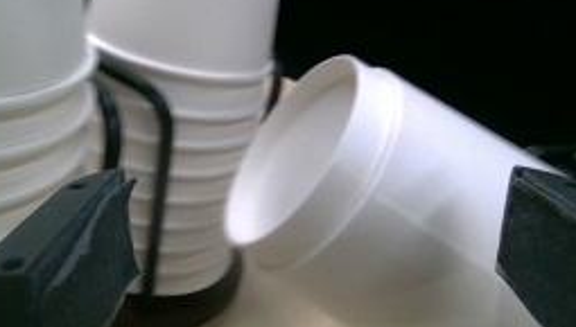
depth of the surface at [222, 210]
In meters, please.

0.238

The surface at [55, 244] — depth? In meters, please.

0.072

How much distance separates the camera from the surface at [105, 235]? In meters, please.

0.087

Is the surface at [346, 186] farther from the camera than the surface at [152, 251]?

No

